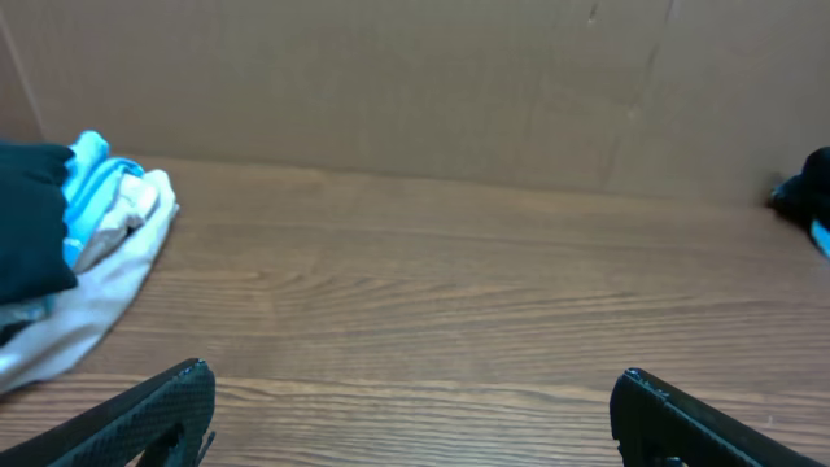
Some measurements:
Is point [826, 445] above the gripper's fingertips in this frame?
no
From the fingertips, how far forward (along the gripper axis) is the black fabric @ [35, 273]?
about 0.123 meters
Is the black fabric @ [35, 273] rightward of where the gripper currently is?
no
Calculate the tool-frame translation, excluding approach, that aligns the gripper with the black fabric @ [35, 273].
0.206 meters to the left; 0.046 meters down
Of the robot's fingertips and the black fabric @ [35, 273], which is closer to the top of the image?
the black fabric @ [35, 273]
